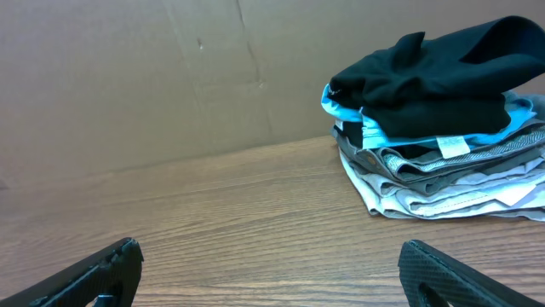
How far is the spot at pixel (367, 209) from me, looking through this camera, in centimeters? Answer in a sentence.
The distance from the camera to the spot at pixel (367, 209) is 37.9 cm.
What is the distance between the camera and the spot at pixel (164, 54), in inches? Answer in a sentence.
The range from the camera to the spot at pixel (164, 54) is 23.2 in.
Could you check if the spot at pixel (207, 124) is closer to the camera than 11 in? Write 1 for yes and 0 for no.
0
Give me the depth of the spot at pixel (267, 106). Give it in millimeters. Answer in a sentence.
Seen from the camera, the spot at pixel (267, 106) lies at a depth of 622 mm.
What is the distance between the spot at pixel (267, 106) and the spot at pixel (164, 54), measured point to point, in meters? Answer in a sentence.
A straight line from the spot at pixel (267, 106) to the spot at pixel (164, 54) would be 0.247 m long.
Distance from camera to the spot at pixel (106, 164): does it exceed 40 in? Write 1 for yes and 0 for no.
0
